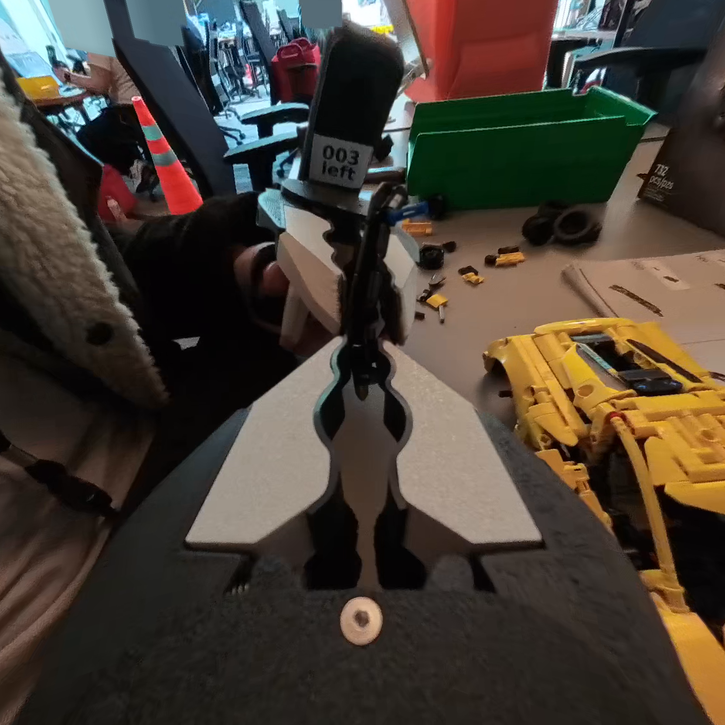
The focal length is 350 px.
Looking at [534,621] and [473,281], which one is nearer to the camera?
[534,621]

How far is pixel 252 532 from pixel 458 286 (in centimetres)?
36.4

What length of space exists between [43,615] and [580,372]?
32.1 centimetres

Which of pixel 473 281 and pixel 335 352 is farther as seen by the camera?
pixel 473 281

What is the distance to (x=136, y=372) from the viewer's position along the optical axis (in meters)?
0.255

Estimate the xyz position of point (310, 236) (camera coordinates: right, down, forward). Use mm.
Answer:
(-25, -61, 172)

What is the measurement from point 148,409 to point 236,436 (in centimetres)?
24.4

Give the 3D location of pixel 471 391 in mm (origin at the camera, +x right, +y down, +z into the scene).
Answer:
(87, 23, 277)

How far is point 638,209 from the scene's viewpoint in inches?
18.75

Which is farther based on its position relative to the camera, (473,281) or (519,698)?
(473,281)

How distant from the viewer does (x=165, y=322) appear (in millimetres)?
338

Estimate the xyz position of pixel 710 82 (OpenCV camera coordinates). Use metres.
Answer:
(0.381, -0.306, 0.393)

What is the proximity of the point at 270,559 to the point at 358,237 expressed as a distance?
199mm

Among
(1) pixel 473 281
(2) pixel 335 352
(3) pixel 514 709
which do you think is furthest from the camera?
(1) pixel 473 281

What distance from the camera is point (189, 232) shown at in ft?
0.963

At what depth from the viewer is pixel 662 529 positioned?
5.42 inches

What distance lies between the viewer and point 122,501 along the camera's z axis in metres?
0.230

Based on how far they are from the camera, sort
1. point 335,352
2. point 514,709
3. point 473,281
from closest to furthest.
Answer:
point 514,709
point 335,352
point 473,281

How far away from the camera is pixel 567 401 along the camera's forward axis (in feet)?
0.660

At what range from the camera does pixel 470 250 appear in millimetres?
443

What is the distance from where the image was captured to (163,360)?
307 mm

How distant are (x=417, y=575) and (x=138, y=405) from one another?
0.243 m

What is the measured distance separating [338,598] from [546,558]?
0.119 feet
